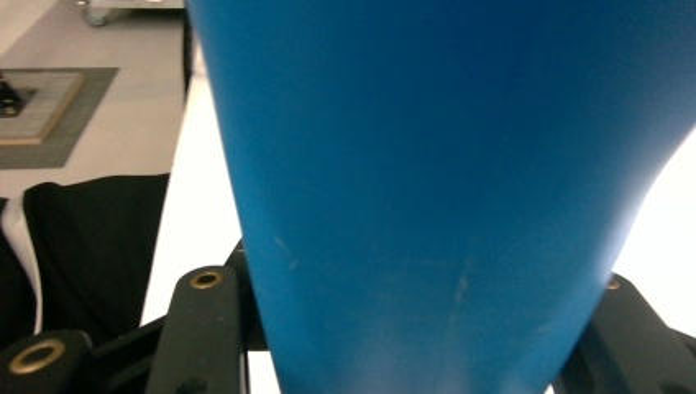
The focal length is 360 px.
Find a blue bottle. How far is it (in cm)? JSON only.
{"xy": [435, 164], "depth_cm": 4.0}
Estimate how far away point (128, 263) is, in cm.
33.0
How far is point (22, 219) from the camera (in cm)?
32.7
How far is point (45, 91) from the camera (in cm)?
136.5
